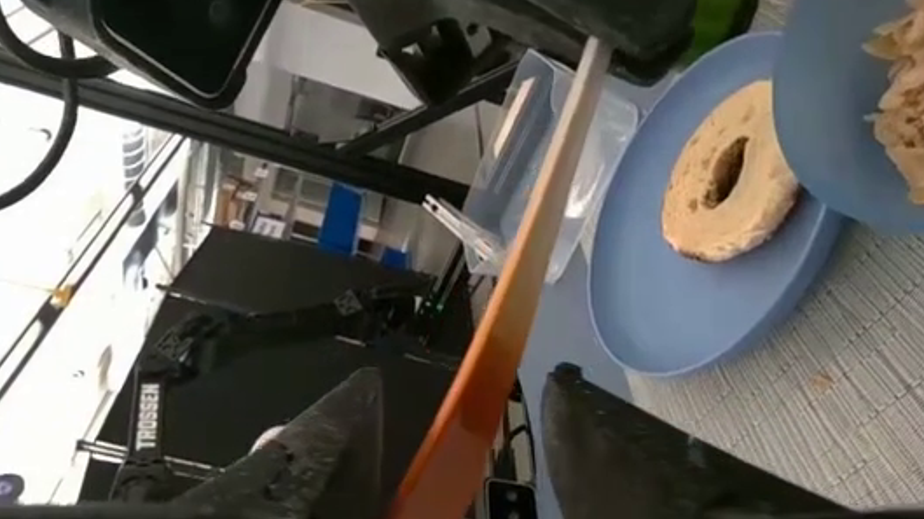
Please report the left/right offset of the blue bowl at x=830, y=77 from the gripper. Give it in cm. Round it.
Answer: 15 cm to the right
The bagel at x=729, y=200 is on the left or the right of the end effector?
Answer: right
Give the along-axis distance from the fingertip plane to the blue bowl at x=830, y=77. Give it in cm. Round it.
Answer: 13 cm
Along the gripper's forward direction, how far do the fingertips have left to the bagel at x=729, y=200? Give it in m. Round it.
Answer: 0.19 m
